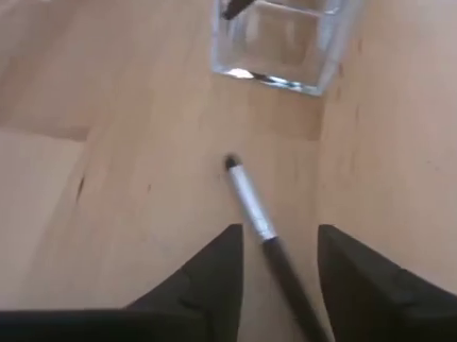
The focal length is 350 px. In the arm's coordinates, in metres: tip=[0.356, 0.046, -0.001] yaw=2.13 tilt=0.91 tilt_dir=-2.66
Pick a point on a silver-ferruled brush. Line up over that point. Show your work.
Silver-ferruled brush: at (254, 211)
Spot straight below the gripper: (277, 253)
Gap right in the image ≈ -0.008 m
Gap up in the image ≈ 0.016 m
Image right, in the arm's axes = (cos(yaw), sin(yaw)) = (cos(2.13), sin(2.13)) = (-0.531, 0.848)
Image up, in the arm's axes = (-sin(yaw), cos(yaw)) = (-0.848, -0.531)
Move = gap right × image right + gap up × image up = -0.008 × (-0.531, 0.848) + 0.016 × (-0.848, -0.531) = (-0.009, -0.015) m
Goal = tip + move = (0.356, 0.046) + (-0.009, -0.015) = (0.347, 0.031) m
Length of the move = √((-0.009)² + (-0.015)²) = 0.017 m
Lined up already (within 0.02 m)? 0.017 < 0.02, so yes
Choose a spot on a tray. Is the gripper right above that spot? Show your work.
Tray: at (281, 40)
Spot straight below the gripper: (277, 253)
Gap right in the image ≈ 0.005 m
Gap up in the image ≈ 0.112 m
Image right, in the arm's axes = (cos(yaw), sin(yaw)) = (cos(2.13), sin(2.13)) = (-0.531, 0.848)
Image up, in the arm's axes = (-sin(yaw), cos(yaw)) = (-0.848, -0.531)
Move = gap right × image right + gap up × image up = 0.005 × (-0.531, 0.848) + 0.112 × (-0.848, -0.531) = (-0.098, -0.055) m
Goal = tip + move = (0.356, 0.046) + (-0.098, -0.055) = (0.258, -0.009) m
Length of the move = √((-0.098)² + (-0.055)²) = 0.112 m
Lined up (within 0.02 m)? 0.112 ≥ 0.02, so no
